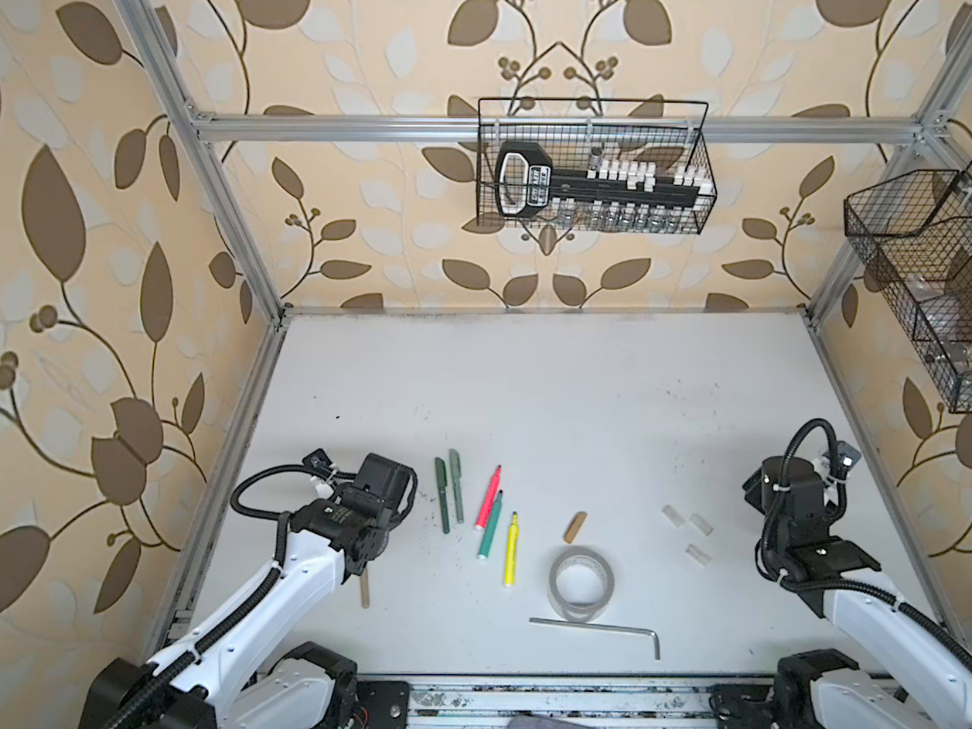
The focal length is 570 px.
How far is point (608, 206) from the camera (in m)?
0.882
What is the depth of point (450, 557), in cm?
90.2
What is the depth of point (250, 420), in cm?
108.4
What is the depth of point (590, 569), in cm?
86.8
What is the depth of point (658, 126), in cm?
91.2
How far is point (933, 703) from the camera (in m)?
0.477
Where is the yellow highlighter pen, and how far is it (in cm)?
(511, 552), 89.0 cm
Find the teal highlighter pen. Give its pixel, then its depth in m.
(496, 509), 0.938 m
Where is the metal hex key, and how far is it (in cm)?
(601, 627), 82.3 cm
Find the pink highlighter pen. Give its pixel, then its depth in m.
(483, 515), 0.924 m
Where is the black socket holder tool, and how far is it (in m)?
(527, 184), 0.852 m
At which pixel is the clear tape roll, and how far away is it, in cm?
(582, 583), 86.3 cm
